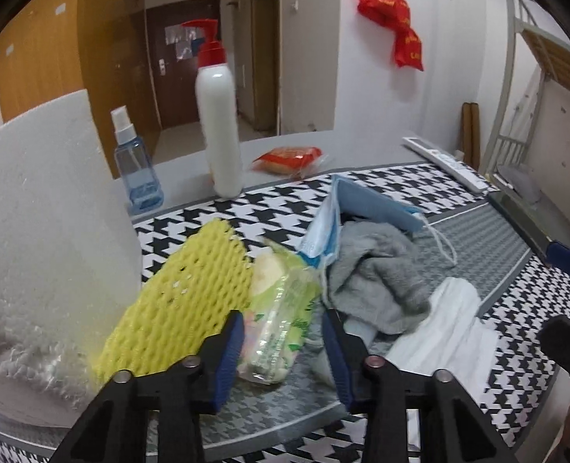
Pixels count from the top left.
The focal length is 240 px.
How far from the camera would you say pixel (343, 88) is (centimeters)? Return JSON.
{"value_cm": 111.7}

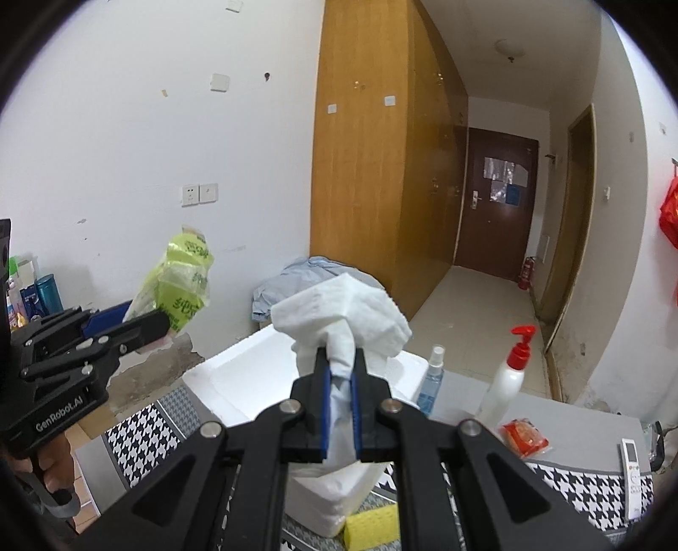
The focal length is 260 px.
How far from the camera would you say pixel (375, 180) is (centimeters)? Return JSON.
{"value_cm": 129.3}

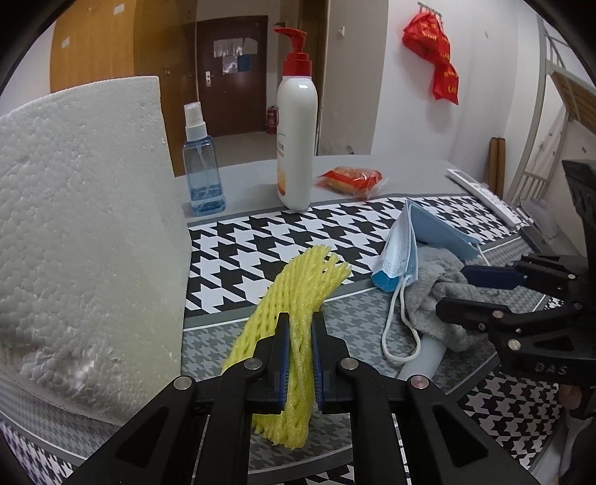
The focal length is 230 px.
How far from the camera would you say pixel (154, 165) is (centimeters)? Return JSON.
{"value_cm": 11.6}

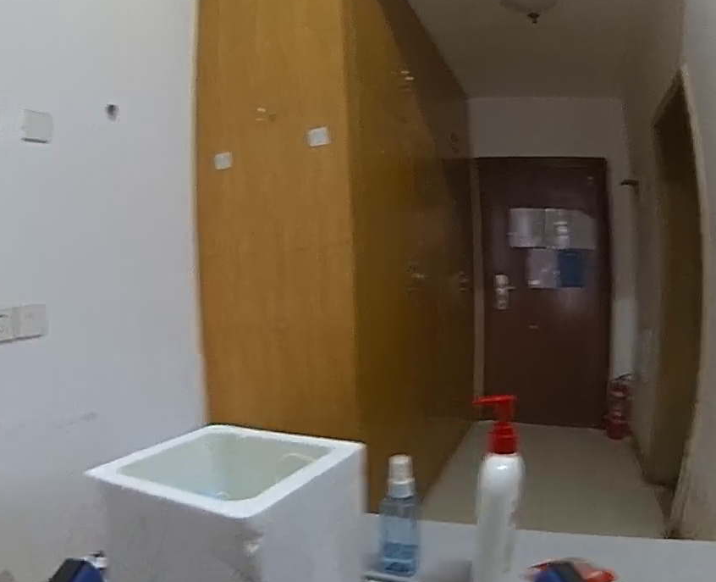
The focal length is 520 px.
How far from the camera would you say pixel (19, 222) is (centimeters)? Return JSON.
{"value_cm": 111.2}

